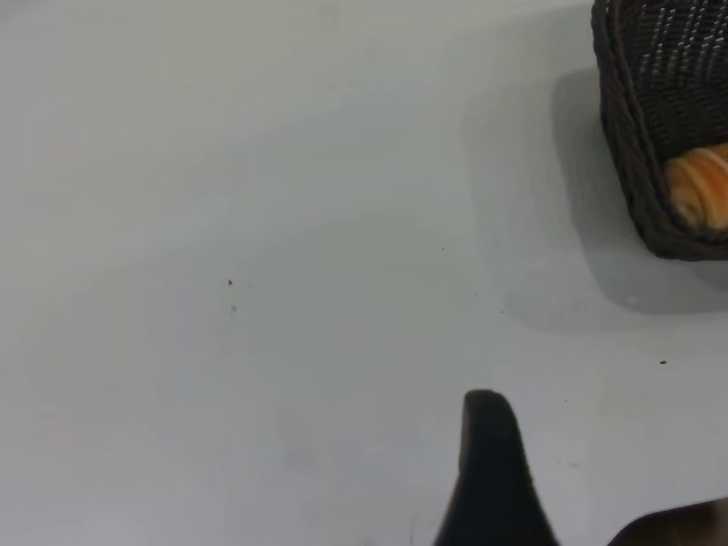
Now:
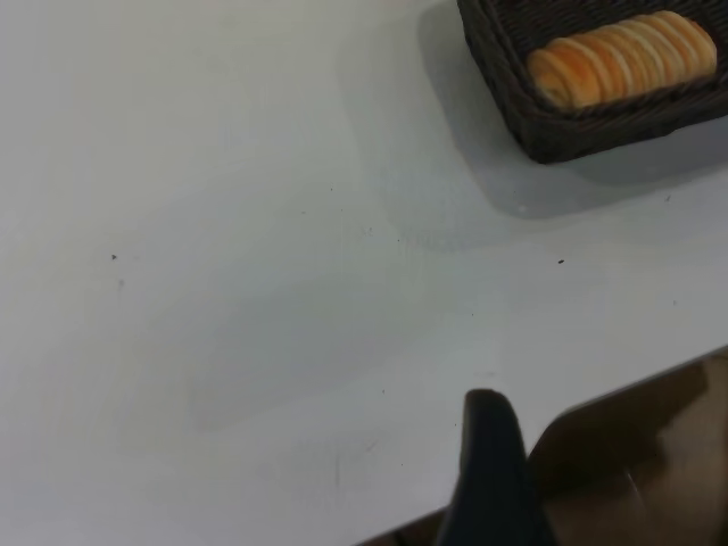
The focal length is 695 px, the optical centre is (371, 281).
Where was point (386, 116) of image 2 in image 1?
[507, 182]
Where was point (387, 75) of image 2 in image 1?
[514, 139]
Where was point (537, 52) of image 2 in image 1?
[677, 161]
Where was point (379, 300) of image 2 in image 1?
[474, 370]
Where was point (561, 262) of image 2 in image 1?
[663, 363]
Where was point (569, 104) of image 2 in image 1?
[702, 222]
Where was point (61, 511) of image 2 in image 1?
[156, 521]
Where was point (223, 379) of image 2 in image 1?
[316, 422]
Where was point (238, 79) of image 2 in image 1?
[367, 122]
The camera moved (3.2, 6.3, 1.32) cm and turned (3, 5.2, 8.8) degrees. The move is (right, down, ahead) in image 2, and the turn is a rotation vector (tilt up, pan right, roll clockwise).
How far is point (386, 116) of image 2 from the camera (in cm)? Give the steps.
In image 1: (507, 182)
Lens distortion: small
Corrected for the turn = (507, 182) rotated by (-3, -5.2, -8.8) degrees = (428, 205)
Shift in y = 205 - 116 = 89 px
Pixels from centre = 205 - 281 = -76 px
Depth = (focal length · move down - pixels from centre · move ahead) / shift = (695 · 6.3 - (-76) · 1.32) / 89 = (4378.5 - (-100.32)) / 89 = 4478.82 / 89 = 50.3 cm
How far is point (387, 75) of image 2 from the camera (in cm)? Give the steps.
In image 1: (514, 139)
Lens distortion: small
Corrected for the turn = (514, 139) rotated by (-3, -5.2, -8.8) degrees = (428, 163)
Shift in y = 163 - 75 = 88 px
Pixels from centre = 163 - 281 = -118 px
Depth = (focal length · move down - pixels from centre · move ahead) / shift = (695 · 6.3 - (-118) · 1.32) / 88 = (4378.5 - (-155.76)) / 88 = 4534.26 / 88 = 51.5 cm
